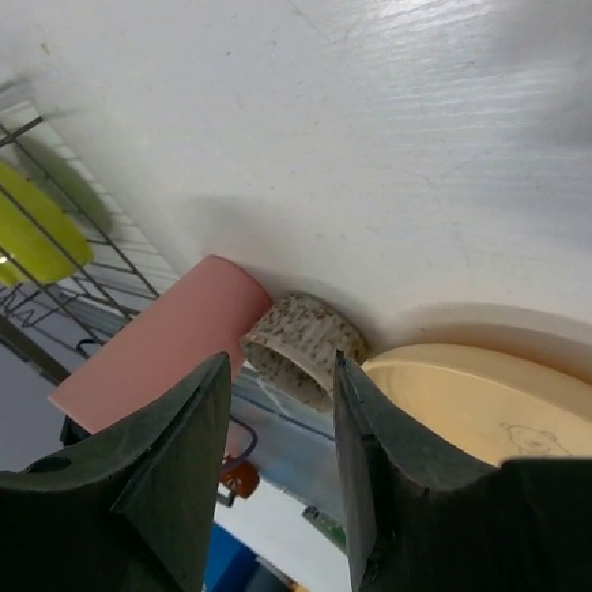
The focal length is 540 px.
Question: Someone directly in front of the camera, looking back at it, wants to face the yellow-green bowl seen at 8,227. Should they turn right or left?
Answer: right

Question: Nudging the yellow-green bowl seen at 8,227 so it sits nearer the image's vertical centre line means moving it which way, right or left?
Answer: right

